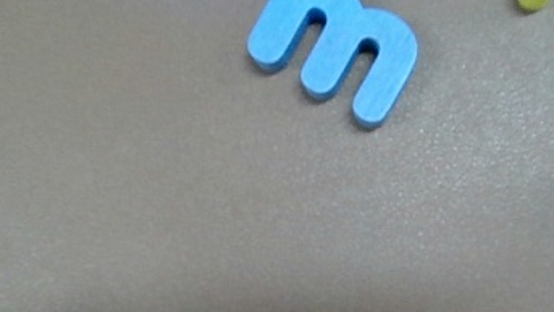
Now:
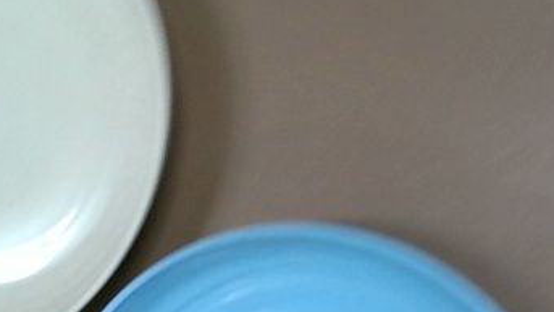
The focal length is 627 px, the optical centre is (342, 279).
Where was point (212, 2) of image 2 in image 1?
out of view
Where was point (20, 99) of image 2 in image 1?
out of view
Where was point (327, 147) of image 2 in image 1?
out of view
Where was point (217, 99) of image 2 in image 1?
out of view
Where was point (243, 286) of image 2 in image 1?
out of view
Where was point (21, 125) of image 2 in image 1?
out of view
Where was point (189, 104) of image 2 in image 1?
out of view
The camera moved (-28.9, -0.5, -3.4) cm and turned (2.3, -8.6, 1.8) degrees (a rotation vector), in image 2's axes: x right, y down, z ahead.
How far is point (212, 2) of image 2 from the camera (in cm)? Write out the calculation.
In image 1: out of view, so can't triangulate
Depth ≈ 24.7 cm
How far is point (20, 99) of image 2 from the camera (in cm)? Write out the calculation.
In image 1: out of view, so can't triangulate
Depth ≈ 26.1 cm
